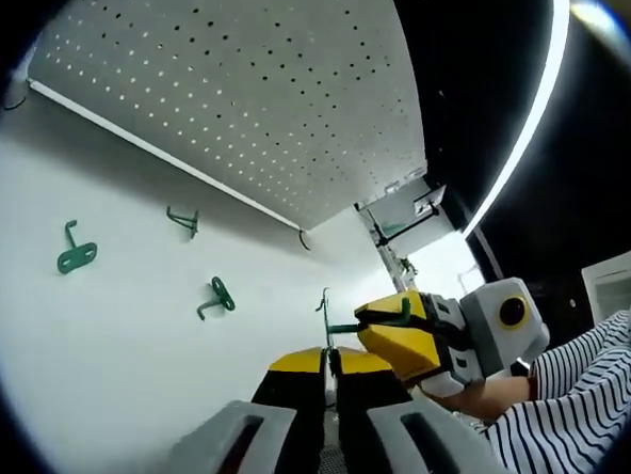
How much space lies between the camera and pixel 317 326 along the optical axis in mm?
423

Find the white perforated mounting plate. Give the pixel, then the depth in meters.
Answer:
(249,85), 0.223 meters

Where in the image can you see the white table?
(111, 352)

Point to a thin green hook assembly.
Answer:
[324, 306]

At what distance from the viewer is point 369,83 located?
266mm

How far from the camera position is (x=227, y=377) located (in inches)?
7.74

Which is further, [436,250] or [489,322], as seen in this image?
[436,250]

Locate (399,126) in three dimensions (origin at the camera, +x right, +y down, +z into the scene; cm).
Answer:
(15.3, -20.6, 36.3)

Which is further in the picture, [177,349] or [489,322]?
[177,349]

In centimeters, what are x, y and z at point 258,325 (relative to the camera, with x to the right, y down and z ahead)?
(-7.9, 12.0, 28.7)

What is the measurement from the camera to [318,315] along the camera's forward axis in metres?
0.450

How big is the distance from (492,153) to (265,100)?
3.591m

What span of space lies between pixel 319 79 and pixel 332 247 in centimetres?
58.9

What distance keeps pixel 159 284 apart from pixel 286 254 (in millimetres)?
296

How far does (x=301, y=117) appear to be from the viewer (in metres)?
0.295

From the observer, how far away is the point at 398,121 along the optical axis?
1.146ft

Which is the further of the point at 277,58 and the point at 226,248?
the point at 226,248

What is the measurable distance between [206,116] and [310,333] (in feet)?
1.275

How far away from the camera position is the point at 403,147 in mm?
420

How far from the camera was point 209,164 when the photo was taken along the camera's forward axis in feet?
1.015
